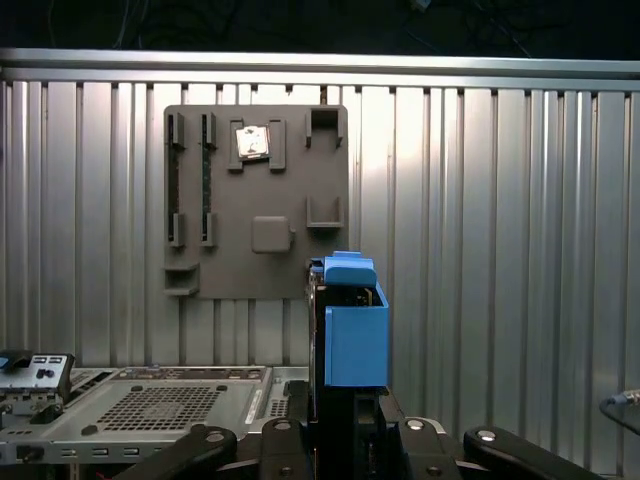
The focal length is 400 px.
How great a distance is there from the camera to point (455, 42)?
1299 mm

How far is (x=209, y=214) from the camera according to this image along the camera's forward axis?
424mm

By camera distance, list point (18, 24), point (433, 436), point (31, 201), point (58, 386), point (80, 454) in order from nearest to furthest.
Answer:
1. point (433, 436)
2. point (80, 454)
3. point (58, 386)
4. point (31, 201)
5. point (18, 24)

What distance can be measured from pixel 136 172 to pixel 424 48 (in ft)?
3.810

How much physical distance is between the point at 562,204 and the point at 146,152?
489mm

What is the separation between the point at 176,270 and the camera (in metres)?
0.408

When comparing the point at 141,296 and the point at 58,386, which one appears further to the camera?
the point at 141,296

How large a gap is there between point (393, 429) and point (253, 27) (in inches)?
55.92

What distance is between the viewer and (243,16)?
4.213 feet

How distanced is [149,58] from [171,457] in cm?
47.2

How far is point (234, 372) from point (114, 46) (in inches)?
51.63

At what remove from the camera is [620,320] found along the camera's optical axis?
464mm

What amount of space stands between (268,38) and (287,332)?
3.763 ft

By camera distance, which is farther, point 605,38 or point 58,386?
point 605,38

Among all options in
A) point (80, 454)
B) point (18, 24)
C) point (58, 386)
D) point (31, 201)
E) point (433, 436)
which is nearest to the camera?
point (433, 436)

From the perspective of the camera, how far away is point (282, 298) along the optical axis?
0.450 meters

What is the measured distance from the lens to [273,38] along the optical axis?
128.8 cm

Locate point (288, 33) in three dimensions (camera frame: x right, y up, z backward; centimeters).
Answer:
(-10.4, 69.5, -128.8)

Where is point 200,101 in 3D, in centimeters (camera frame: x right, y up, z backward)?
(-13.7, 16.5, -45.2)

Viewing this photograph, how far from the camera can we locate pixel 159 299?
1.488 ft

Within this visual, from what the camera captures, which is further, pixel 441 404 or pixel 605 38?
pixel 605 38

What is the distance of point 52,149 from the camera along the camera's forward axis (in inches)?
17.63

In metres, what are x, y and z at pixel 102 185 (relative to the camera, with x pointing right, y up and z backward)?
(-0.250, 0.069, -0.450)
